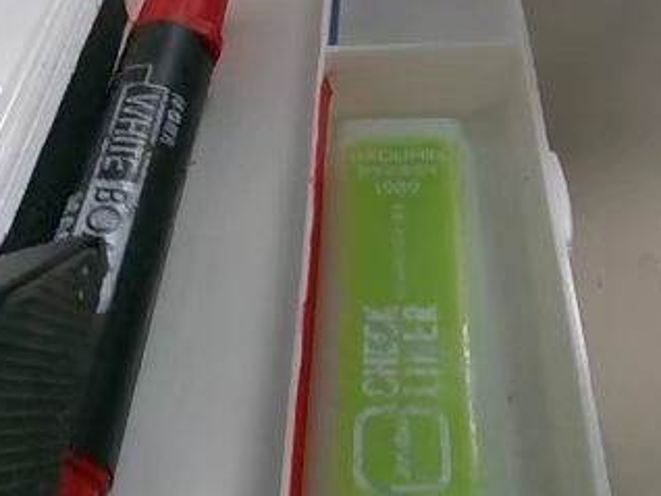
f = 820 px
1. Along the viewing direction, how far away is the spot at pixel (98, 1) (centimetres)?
16.3 cm
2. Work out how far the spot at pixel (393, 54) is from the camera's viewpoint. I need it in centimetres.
14.9 cm
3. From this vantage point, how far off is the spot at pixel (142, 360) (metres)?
0.123 m
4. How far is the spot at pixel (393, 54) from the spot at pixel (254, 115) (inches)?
1.2 in
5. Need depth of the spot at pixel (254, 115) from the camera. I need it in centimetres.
16.2 cm
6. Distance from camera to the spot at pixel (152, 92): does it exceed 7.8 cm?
yes
